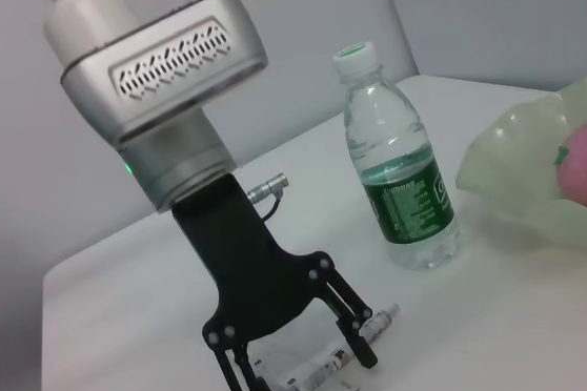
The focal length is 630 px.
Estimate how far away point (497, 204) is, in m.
0.46
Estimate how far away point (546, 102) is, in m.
0.55
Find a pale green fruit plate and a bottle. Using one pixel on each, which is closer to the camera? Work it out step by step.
Pale green fruit plate: pixel (508, 168), depth: about 52.3 cm
Bottle: pixel (386, 137), depth: about 45.5 cm
Compare the depths: 45.5 < 52.3
Closer to the camera: bottle
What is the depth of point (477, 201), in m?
0.56
